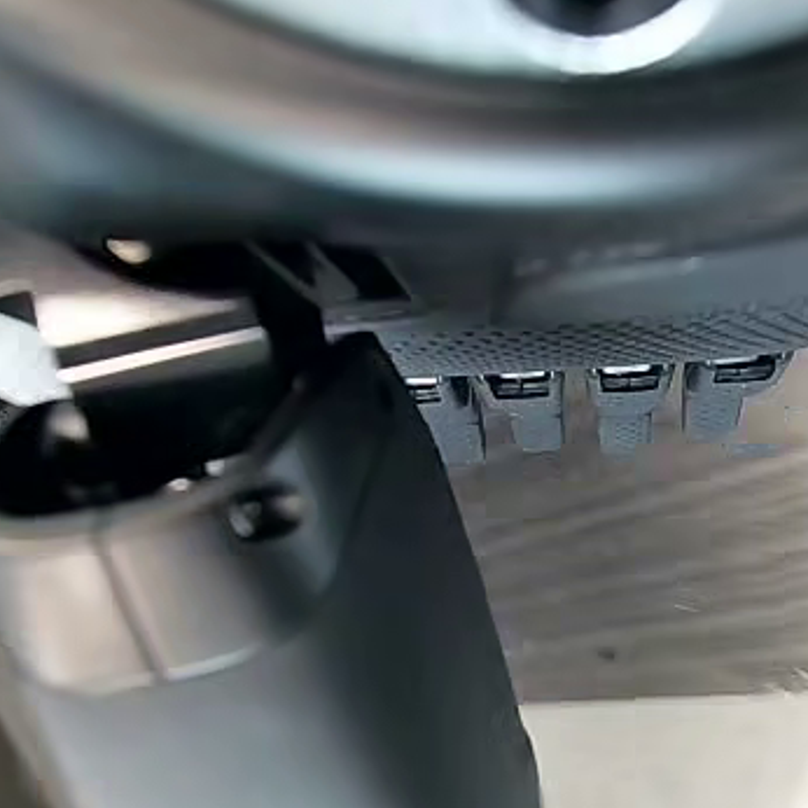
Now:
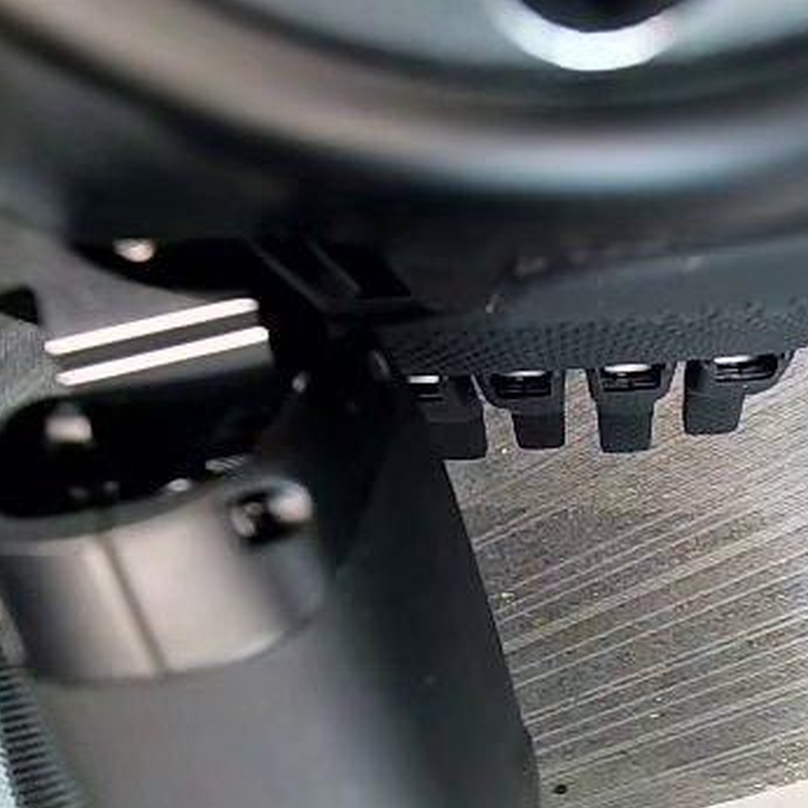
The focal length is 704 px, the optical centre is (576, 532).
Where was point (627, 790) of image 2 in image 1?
[662, 665]
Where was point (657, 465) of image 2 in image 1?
hidden
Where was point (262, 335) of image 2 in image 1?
on the gripper
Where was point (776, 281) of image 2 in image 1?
on the gripper
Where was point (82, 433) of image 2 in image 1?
on the gripper
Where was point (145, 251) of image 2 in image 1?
on the gripper
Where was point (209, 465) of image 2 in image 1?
on the gripper
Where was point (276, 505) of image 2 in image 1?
on the gripper
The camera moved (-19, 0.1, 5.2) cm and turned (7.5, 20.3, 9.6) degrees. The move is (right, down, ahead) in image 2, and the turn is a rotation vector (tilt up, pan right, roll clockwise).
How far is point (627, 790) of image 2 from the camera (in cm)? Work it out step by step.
Match in image 1: (662, 665)
Lens distortion: small
With the camera's turn undone = (662, 665) rotated by (-7.5, -20.3, -9.6) degrees = (439, 771)
Disparity in x = 439 - 627 = -188 px
Pixels from centre = 439 - 576 = -137 px
Depth = (focal length * move right - pixels from centre * move ahead) / disparity = (704 * (-19) - (-137) * 5.2) / (-188) = (-13376 - (-712.4)) / (-188) = -12663.6 / (-188) = 67.4 cm
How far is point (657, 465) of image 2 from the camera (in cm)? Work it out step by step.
Match in image 1: hidden, so can't triangulate
Depth by eye ~ 57.0 cm
